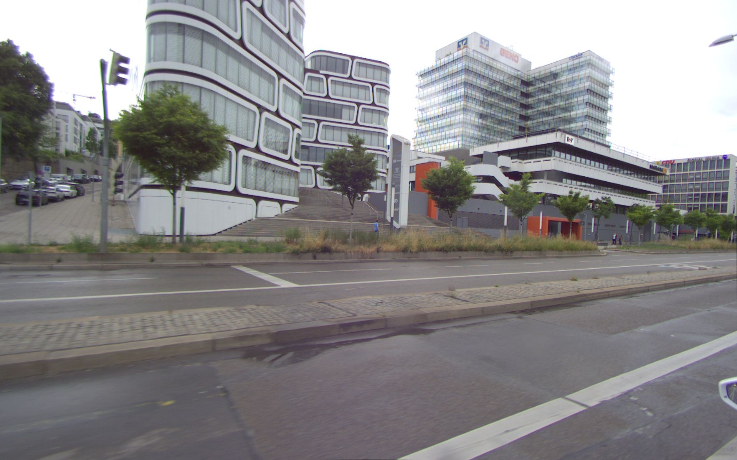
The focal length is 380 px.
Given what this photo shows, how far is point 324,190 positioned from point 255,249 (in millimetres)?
40619

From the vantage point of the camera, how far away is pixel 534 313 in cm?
750

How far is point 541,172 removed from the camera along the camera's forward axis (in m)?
69.8

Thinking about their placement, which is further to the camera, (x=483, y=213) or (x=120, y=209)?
(x=483, y=213)

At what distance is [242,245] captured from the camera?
1733 centimetres

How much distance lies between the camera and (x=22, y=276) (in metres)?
10.1

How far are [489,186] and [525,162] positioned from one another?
36.9 feet

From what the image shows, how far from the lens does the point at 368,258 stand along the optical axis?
1930 centimetres

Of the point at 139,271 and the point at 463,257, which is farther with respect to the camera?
the point at 463,257

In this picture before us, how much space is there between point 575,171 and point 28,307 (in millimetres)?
76236

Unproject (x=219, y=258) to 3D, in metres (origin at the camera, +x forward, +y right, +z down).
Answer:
(15.92, -6.39, 1.06)

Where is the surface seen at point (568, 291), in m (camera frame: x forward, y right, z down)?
(9.11, 4.76, 1.36)

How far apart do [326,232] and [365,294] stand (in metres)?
12.3

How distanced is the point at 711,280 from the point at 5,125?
7356 centimetres

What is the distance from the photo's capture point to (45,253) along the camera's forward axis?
13016mm

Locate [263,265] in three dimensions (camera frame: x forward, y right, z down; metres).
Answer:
(14.86, -4.22, 1.24)

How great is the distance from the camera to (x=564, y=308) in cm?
809

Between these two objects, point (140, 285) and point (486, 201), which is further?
point (486, 201)

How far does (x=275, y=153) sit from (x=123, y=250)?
20.1 metres

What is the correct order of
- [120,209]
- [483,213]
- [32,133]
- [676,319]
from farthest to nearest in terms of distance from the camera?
[32,133]
[483,213]
[120,209]
[676,319]

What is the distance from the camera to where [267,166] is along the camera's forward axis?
32323 millimetres

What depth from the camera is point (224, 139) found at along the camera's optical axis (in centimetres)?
1667

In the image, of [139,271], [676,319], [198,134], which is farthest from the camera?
[198,134]
